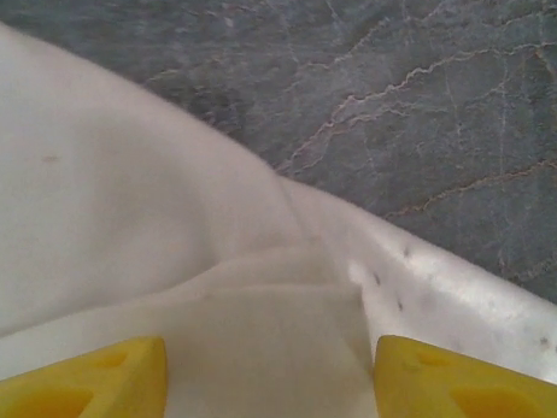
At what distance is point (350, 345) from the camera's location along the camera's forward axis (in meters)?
0.13

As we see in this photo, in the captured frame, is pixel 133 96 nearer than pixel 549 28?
Yes

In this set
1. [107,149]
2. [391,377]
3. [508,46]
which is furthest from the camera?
[508,46]

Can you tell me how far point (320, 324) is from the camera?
0.404ft

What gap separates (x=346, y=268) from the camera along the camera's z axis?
0.13 metres

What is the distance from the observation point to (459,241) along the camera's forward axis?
14.1cm

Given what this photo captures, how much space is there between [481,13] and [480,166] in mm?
43

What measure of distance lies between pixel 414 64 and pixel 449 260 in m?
0.06

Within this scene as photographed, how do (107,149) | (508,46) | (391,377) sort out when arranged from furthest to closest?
(508,46)
(107,149)
(391,377)

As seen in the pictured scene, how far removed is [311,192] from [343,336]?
1.53 inches

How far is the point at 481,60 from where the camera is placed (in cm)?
13.2

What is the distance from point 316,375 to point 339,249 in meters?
0.03

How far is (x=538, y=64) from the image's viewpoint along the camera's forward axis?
5.35 inches

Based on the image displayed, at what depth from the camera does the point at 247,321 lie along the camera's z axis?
0.12m

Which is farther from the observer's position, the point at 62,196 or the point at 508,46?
the point at 508,46

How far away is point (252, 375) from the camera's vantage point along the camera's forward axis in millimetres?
119

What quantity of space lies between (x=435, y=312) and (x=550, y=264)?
0.134ft

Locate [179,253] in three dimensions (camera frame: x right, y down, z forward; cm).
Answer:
(-2.5, 1.1, 11.8)

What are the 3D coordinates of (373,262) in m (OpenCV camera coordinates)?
(0.026, 0.015, 0.133)

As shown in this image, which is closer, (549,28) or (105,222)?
(105,222)

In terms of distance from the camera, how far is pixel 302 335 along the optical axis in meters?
0.12

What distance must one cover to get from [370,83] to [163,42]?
0.06 m

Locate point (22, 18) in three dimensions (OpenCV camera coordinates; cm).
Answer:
(-6.1, -4.6, 10.9)
